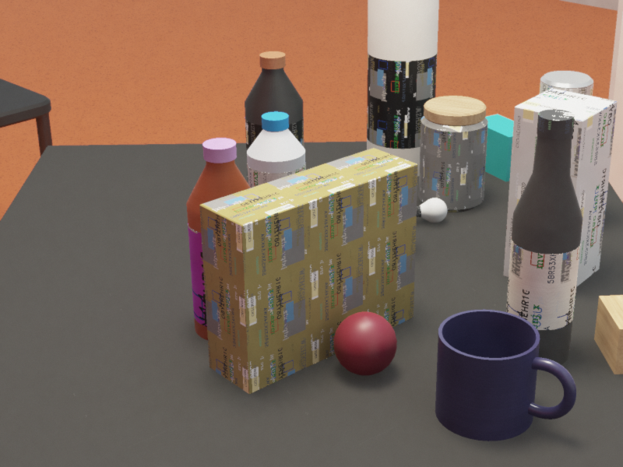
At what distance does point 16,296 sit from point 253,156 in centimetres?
29.7

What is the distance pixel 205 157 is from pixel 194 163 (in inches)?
19.25

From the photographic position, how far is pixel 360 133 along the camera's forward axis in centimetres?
341.0

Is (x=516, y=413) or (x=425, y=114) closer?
(x=516, y=413)

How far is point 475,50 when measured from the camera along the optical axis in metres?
4.269

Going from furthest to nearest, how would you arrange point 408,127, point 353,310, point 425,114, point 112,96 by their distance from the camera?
point 112,96 > point 408,127 > point 425,114 > point 353,310

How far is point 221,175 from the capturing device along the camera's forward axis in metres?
0.986

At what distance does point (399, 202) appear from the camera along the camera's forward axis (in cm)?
101.0

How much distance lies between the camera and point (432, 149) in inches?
50.50

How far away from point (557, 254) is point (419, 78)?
476mm

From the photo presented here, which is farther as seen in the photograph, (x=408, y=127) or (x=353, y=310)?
(x=408, y=127)

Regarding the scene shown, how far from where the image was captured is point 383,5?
52.29 inches

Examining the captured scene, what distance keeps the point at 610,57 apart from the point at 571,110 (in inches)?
127.85

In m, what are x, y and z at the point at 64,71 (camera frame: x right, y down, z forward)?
(-0.920, -0.602, 4.072)

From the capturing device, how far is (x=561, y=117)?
0.913 metres

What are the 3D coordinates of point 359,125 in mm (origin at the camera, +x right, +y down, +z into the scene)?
(152, -343, 3477)

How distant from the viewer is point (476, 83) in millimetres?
3869
